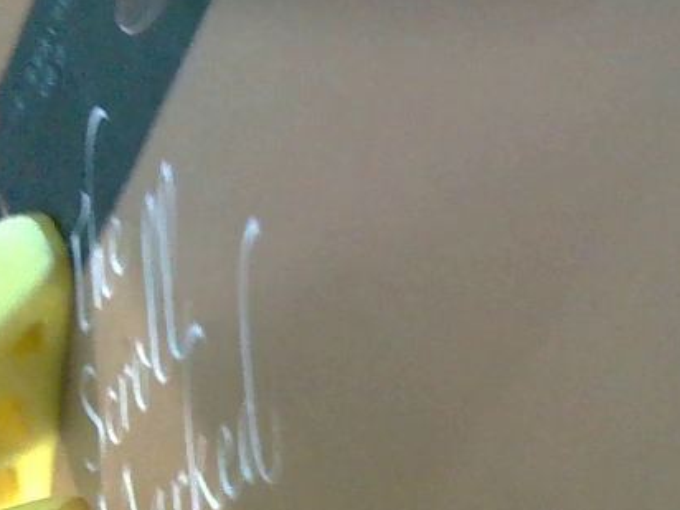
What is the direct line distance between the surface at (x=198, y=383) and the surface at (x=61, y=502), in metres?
0.032 m.
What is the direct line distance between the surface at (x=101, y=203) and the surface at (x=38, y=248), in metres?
0.016 m.
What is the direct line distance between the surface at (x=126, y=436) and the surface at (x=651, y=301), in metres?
0.076 m.
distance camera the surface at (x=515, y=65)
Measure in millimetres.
41 mm.
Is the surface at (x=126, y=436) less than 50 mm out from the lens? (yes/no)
No.
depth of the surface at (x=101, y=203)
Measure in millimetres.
94 mm.
